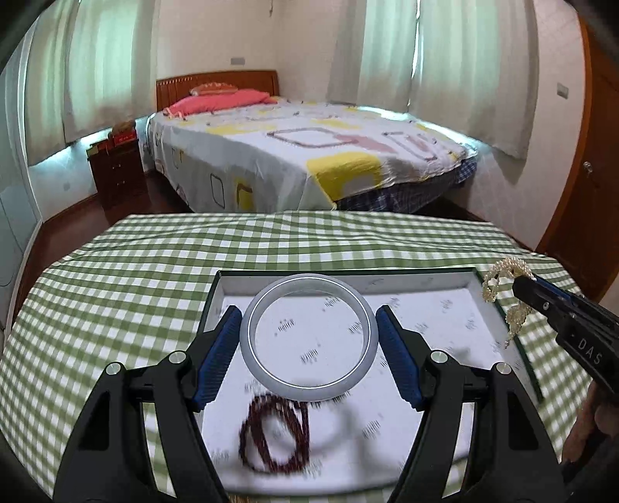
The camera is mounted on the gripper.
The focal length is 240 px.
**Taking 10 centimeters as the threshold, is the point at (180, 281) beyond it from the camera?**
yep

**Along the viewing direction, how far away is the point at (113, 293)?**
The point at (113, 293) sits about 24.3 centimeters away.

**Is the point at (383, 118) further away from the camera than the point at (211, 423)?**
yep

